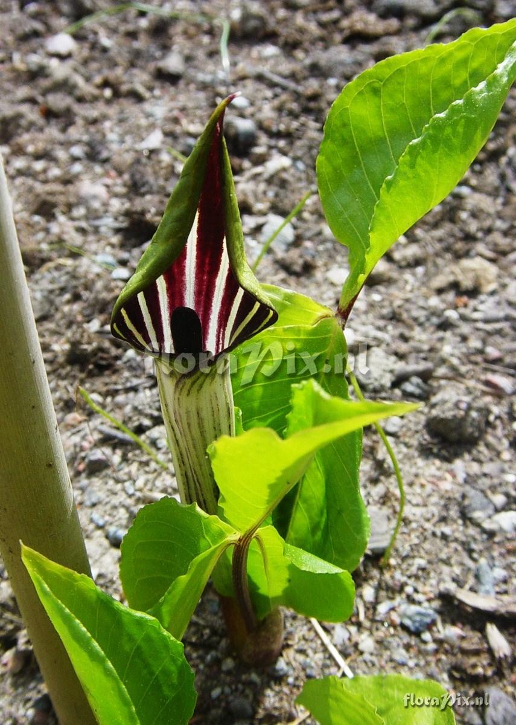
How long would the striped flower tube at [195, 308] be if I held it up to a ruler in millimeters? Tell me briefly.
Maybe 101 millimetres.

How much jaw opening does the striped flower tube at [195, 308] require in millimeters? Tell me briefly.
About 40 millimetres, judging by the image.

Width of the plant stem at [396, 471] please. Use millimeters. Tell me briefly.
roughly 2 millimetres

